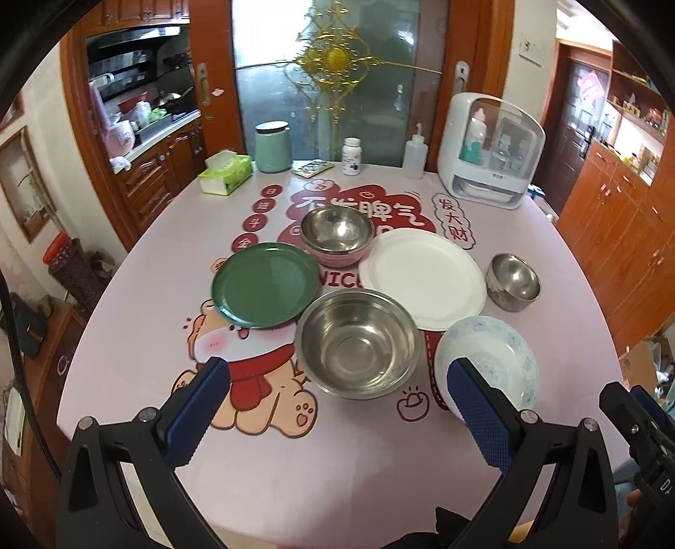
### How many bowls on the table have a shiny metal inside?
Three bowls

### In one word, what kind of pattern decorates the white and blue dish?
Floral

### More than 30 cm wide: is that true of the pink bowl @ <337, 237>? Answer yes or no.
no

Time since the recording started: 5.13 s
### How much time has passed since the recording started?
5.13 s

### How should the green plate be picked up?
Grip its rim and keep it level

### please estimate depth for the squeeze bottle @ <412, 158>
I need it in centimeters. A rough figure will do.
63 cm

